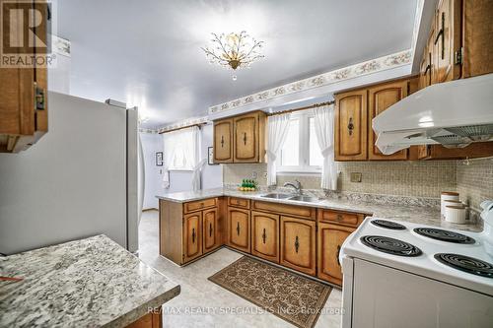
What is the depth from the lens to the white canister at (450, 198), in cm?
162.5
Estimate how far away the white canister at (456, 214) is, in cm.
146.2
